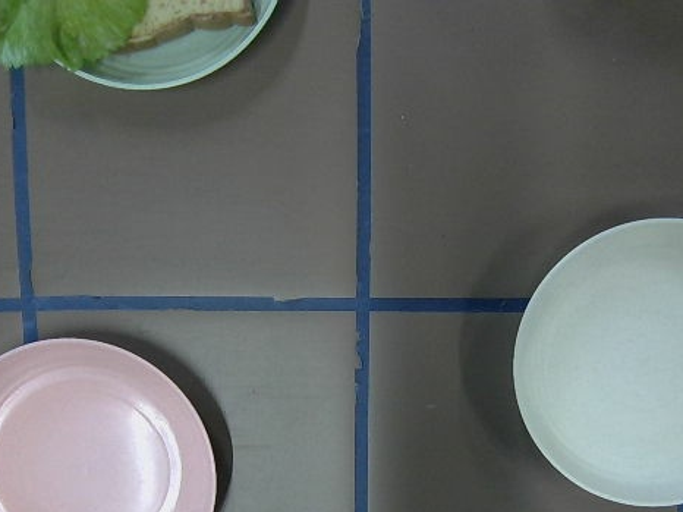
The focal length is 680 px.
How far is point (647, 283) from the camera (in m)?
0.485
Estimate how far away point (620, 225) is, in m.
0.461
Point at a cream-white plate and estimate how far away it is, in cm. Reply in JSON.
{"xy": [658, 348], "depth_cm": 49.1}
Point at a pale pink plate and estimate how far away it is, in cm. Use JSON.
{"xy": [76, 461], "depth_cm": 50.8}
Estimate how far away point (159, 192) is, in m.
0.488
